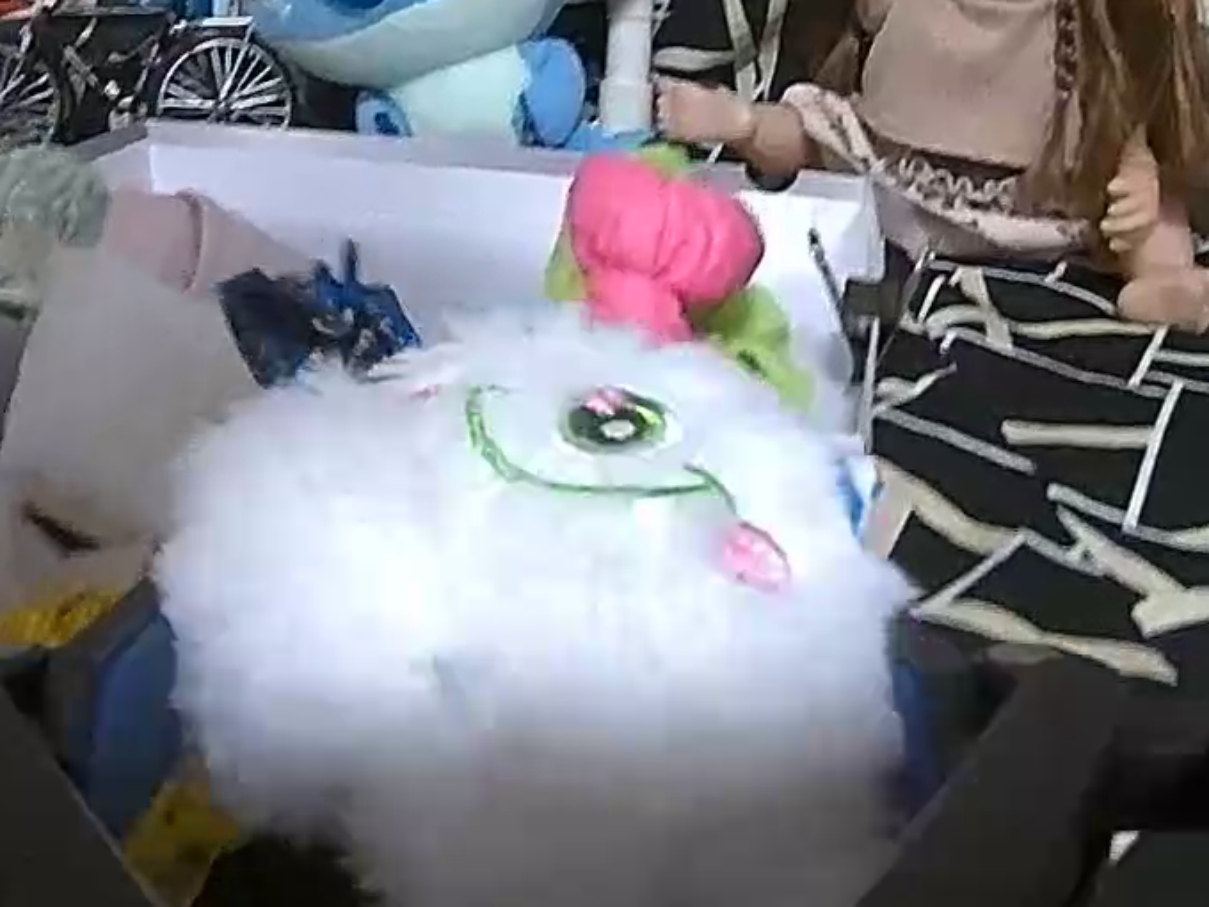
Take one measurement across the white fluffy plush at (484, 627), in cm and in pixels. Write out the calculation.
Physical size ~ 6.6 cm
Endpoints: (174, 633), (899, 621)
Size in the image = sqrt((899 - 174)**2 + (633 - 621)**2) = 725 px
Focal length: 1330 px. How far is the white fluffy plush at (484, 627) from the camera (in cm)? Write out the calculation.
Distance from the camera = focal length * physical size / size in the image = 1330 * 6.6 / 725 = 12.1 cm
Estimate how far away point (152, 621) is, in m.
0.11
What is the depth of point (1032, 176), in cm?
49.0
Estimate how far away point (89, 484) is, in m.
0.24
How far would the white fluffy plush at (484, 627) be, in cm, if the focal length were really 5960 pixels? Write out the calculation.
Distance from the camera = focal length * physical size / size in the image = 5960 * 6.6 / 725 = 54.3 cm
